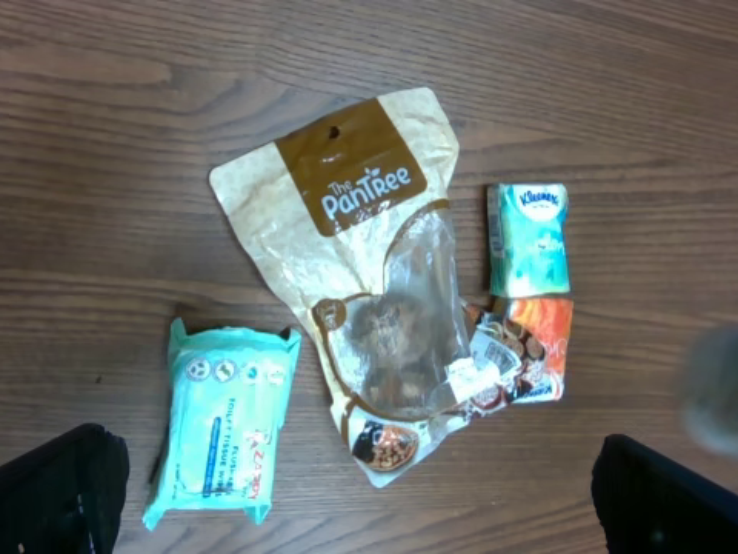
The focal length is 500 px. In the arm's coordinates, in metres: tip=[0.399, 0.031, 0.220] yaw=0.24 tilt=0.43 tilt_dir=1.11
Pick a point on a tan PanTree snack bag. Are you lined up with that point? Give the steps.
Tan PanTree snack bag: pixel (331, 197)
Spot straight below the gripper: (250, 285)
Gap right in the picture ≈ 0.044 m
Gap up in the picture ≈ 0.054 m
Picture right, in the arm's axes = (cos(yaw), sin(yaw)) = (cos(0.24), sin(0.24)) = (0.971, 0.238)
Picture up, in the arm's axes = (-sin(yaw), cos(yaw)) = (-0.238, 0.971)
Move = gap right · picture right + gap up · picture up = 0.044 · (0.971, 0.238) + 0.054 · (-0.238, 0.971) = (0.030, 0.063) m
New position = tip + move = (0.399, 0.031) + (0.030, 0.063) = (0.429, 0.094) m
Length of the move = √(0.030² + 0.063²) = 0.070 m
Lined up (within 0.02 m)? 0.070 ≥ 0.02, so no
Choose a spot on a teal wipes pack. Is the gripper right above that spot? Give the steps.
Teal wipes pack: pixel (232, 363)
Spot straight below the gripper: (250, 285)
Gap right in the picture ≈ -0.012 m
Gap up in the picture ≈ -0.043 m
Picture right, in the arm's axes = (cos(yaw), sin(yaw)) = (cos(0.24), sin(0.24)) = (0.971, 0.238)
Picture up, in the arm's axes = (-sin(yaw), cos(yaw)) = (-0.238, 0.971)
Move = gap right · picture right + gap up · picture up = -0.012 · (0.971, 0.238) + (-0.043) · (-0.238, 0.971) = (-0.001, -0.045) m
New position = tip + move = (0.399, 0.031) + (-0.001, -0.045) = (0.398, -0.014) m
Length of the move = √((-0.001)² + (-0.045)²) = 0.045 m
Lined up (within 0.02 m)? 0.045 ≥ 0.02, so no
